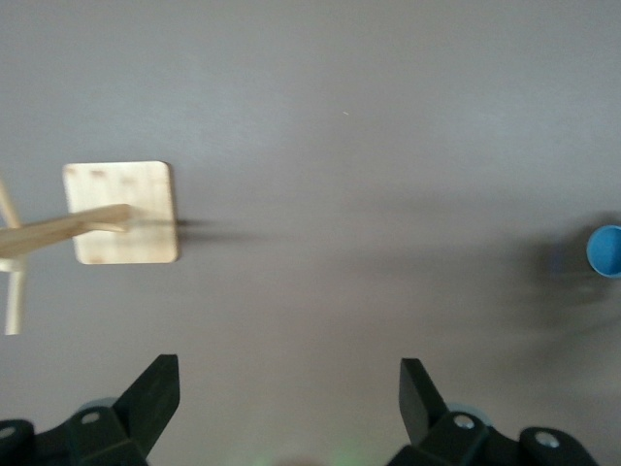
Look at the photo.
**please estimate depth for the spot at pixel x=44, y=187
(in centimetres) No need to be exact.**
59 cm.

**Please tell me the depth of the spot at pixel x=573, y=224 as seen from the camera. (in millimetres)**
600 mm.

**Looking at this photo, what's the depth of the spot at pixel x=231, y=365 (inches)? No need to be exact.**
26 in.

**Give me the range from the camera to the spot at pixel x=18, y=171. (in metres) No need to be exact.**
0.59 m.

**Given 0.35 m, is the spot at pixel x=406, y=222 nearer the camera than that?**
No.

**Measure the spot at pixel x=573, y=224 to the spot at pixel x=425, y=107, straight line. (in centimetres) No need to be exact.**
31 cm.

